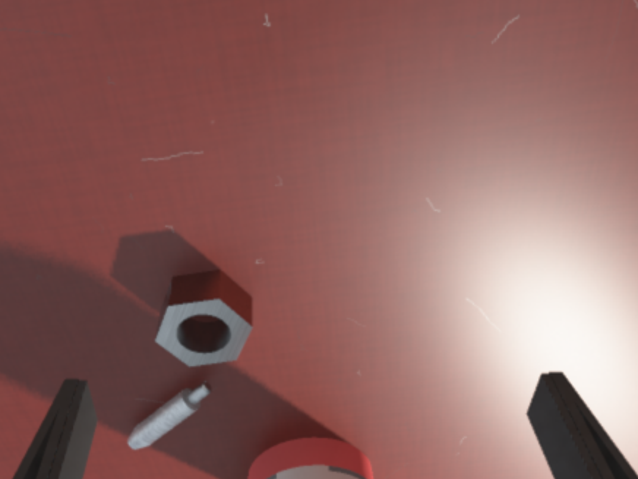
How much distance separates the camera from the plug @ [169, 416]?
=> Around 265 mm.
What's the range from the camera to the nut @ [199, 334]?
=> Around 240 mm.
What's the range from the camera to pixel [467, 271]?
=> Around 243 mm.
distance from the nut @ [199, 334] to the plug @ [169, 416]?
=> Around 50 mm.
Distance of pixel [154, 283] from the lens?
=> Around 232 mm.
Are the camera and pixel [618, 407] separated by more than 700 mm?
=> No.
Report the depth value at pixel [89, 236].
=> Around 216 mm.
